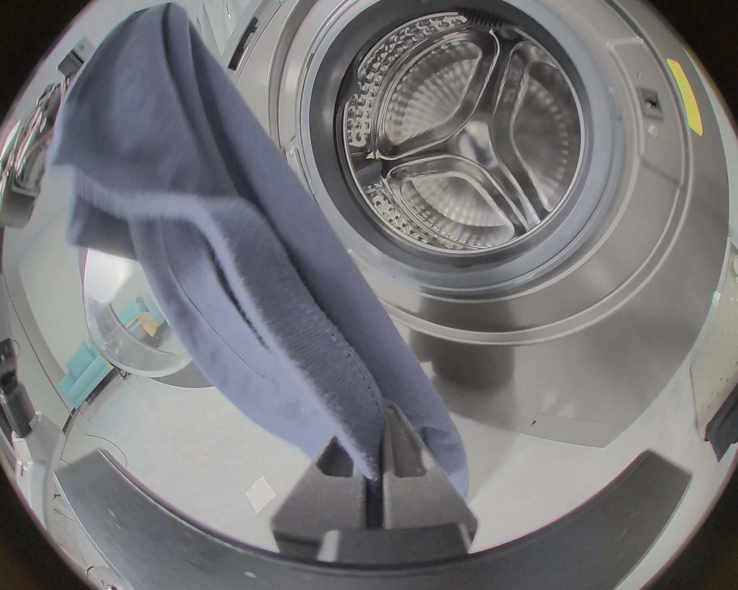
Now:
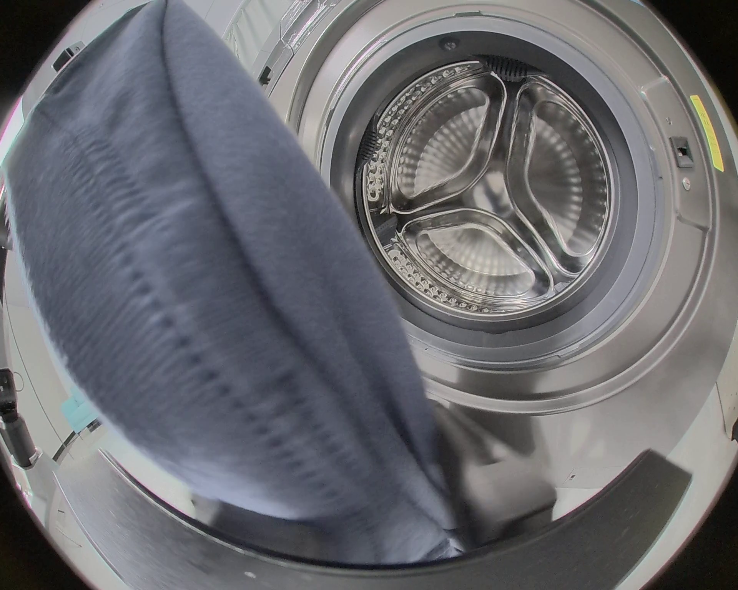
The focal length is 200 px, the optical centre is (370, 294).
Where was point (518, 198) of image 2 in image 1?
[502, 150]
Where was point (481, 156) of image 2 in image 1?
[468, 107]
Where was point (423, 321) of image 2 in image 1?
[396, 255]
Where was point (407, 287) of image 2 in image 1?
[386, 227]
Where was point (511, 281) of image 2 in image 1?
[491, 233]
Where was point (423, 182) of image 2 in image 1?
[412, 130]
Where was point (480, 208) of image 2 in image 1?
[464, 157]
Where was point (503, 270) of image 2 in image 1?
[485, 222]
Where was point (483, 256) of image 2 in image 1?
[467, 209]
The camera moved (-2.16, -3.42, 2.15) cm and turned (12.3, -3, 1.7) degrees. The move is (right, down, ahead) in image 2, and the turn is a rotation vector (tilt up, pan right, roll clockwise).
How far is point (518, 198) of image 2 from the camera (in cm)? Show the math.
Same point in image 1: (502, 150)
Lens distortion: too large to triangulate
Estimated depth ≈ 30.3 cm
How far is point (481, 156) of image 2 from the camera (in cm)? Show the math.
Same point in image 1: (468, 107)
Lens distortion: too large to triangulate
Estimated depth ≈ 31.3 cm
